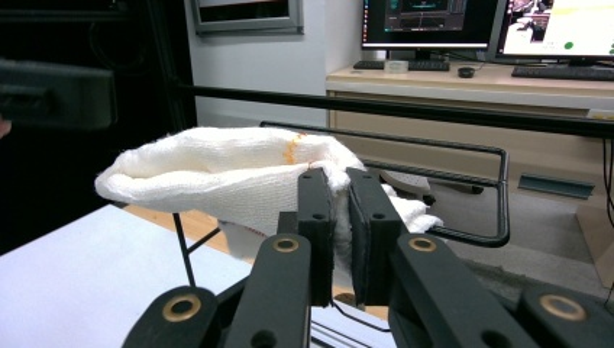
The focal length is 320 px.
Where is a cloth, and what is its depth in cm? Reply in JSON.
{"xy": [222, 171], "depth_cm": 10.6}
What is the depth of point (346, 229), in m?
0.088
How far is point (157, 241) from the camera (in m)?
0.563
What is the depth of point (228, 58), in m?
1.648
